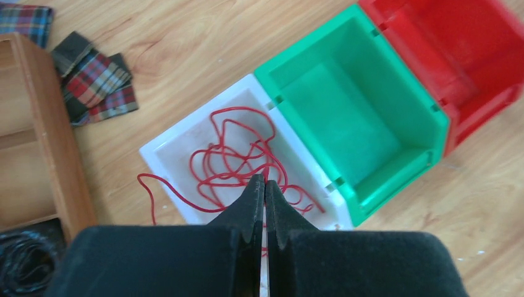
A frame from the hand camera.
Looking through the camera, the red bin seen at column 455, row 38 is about 30.9 centimeters away.
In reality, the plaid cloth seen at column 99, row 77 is 5.6 centimeters wide.
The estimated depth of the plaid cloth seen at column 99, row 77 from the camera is 29.9 centimeters.
